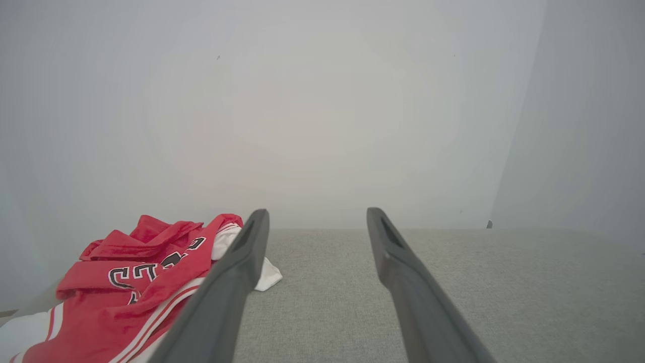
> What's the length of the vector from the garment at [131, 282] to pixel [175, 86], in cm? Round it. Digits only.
46
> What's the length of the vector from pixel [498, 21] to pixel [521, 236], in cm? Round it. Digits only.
50
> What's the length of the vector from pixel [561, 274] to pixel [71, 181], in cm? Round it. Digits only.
107
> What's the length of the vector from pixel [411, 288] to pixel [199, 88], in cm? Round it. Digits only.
64
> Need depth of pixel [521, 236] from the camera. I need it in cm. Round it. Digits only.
49
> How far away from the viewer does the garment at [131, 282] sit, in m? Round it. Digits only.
0.28
